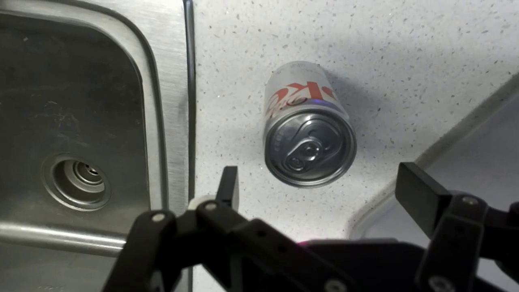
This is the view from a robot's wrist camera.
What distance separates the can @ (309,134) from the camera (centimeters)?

about 15.9 centimeters

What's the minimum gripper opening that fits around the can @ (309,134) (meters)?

about 0.045 meters

